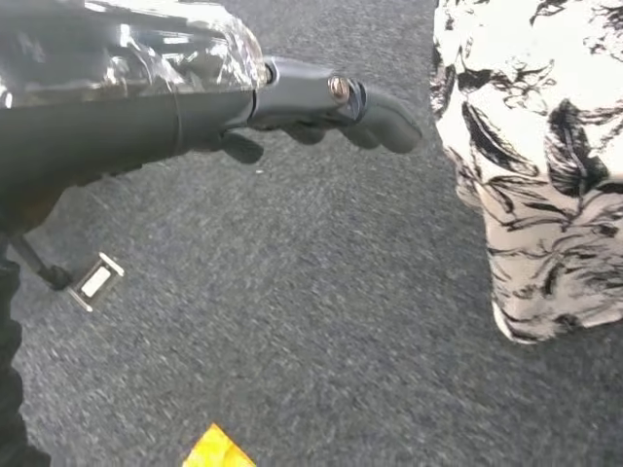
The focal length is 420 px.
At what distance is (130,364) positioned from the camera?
2.368 feet

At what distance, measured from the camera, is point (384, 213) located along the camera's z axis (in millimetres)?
705

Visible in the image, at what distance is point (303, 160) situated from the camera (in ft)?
2.597

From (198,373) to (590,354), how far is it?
0.567 meters

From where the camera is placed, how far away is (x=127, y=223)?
0.842m

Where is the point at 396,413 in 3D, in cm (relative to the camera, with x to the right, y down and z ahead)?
(11.8, 24.9, 58.2)

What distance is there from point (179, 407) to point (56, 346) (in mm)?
289

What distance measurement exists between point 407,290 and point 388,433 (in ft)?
0.669

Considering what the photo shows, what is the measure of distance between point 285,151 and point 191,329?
1.213 ft

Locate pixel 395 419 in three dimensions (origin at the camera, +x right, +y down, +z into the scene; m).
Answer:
(0.116, 0.257, 0.578)

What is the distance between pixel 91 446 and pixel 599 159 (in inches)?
31.20

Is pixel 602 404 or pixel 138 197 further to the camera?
pixel 138 197

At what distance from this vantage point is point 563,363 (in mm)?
543

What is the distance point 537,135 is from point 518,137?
1.1 cm

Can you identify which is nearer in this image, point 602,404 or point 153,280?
point 602,404

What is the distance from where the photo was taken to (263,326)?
0.686m

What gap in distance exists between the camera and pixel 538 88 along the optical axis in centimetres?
25.0

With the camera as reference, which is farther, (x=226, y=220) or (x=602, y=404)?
(x=226, y=220)

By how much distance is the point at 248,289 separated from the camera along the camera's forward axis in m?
0.718

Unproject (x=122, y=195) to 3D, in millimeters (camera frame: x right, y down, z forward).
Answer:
(-396, -80, 874)

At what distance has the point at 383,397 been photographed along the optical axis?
0.594 meters
